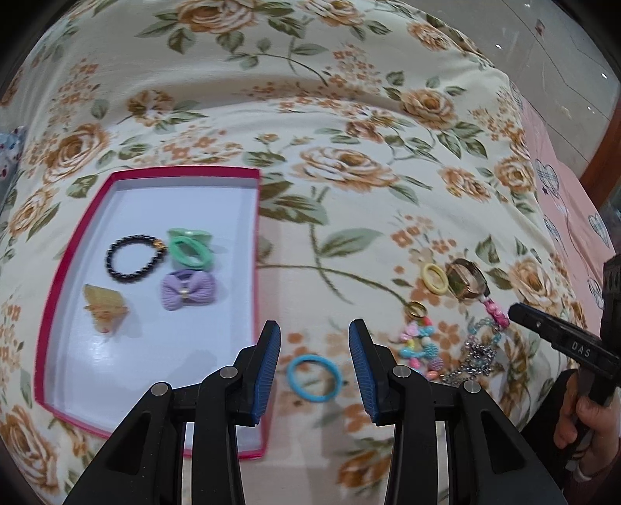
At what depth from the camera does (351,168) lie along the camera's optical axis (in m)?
0.34

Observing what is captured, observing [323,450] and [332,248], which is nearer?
[323,450]

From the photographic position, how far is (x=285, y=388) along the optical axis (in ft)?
0.53

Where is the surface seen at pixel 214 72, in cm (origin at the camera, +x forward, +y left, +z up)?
(32.2, 19.6, 37.9)

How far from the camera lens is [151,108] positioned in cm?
31.2

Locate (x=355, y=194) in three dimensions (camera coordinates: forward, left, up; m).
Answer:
(0.305, -0.054, 0.095)

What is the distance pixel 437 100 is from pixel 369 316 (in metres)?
0.64

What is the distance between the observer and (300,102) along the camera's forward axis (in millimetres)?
425

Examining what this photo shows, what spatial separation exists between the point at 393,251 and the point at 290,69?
1.427ft

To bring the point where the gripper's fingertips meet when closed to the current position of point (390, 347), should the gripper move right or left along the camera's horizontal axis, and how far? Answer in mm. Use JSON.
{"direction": "right", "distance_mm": 66}

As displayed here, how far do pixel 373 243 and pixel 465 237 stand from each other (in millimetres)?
163

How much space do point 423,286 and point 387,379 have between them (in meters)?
0.19

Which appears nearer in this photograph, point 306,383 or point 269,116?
point 306,383

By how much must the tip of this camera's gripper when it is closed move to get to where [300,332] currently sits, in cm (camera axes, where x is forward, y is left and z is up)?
(5.9, 1.1, -2.0)

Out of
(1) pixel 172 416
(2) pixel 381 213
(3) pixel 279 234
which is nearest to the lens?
(1) pixel 172 416

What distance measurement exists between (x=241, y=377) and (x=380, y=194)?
0.30 m

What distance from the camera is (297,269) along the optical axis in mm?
228

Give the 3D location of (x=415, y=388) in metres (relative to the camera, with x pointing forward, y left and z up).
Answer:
(0.067, -0.034, -0.041)

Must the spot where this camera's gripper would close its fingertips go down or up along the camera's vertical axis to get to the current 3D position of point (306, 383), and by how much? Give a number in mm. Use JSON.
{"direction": "down", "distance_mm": 53}

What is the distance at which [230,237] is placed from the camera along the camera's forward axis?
232mm

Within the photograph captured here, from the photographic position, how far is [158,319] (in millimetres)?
168

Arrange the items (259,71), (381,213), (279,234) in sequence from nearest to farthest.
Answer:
(279,234)
(381,213)
(259,71)

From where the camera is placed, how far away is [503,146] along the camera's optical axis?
1.544ft

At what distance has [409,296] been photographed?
9.03 inches

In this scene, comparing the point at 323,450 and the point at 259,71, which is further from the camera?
the point at 259,71

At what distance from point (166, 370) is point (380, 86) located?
26.10 inches

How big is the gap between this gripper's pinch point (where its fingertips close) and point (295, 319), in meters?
0.07
